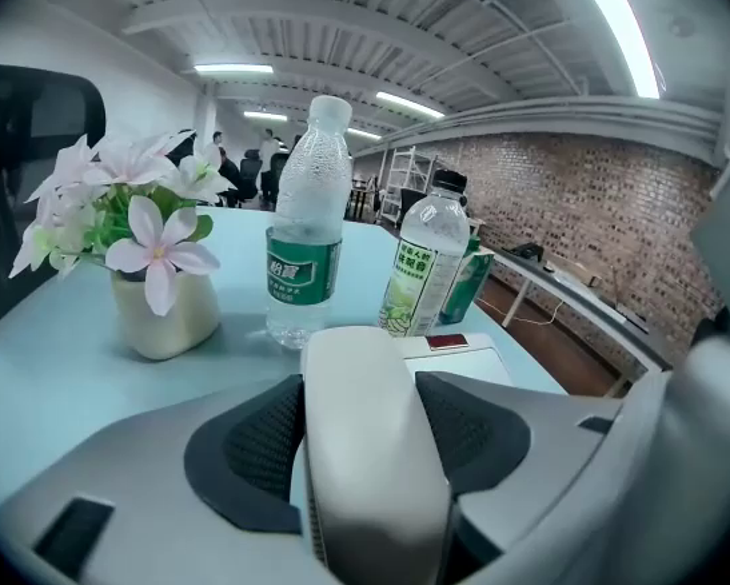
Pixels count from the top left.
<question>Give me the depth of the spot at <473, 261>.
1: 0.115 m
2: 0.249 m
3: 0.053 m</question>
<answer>2</answer>
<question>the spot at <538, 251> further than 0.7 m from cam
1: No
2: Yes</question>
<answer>2</answer>
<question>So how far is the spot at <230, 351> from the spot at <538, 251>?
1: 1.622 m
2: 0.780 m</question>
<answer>1</answer>
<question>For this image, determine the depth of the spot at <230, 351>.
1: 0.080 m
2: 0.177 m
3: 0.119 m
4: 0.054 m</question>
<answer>2</answer>
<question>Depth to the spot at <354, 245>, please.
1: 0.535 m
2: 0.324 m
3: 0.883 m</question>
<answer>1</answer>
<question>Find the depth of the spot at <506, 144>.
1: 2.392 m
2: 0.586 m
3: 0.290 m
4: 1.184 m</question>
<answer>1</answer>
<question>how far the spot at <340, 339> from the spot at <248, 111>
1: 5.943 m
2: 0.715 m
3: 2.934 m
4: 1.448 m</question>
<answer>1</answer>
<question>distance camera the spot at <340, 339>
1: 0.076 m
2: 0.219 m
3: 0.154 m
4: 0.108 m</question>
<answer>4</answer>
